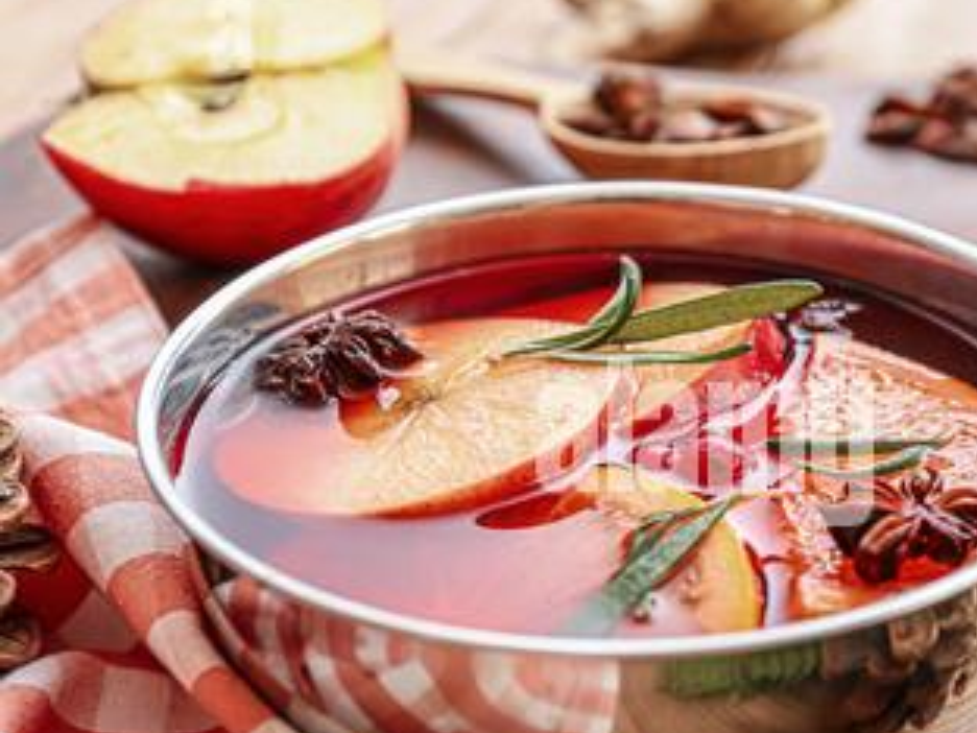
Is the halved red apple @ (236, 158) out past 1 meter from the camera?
Nope
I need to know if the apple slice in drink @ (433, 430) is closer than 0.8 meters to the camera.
Yep
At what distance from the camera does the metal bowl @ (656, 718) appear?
0.505 meters
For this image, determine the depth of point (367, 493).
0.545 meters
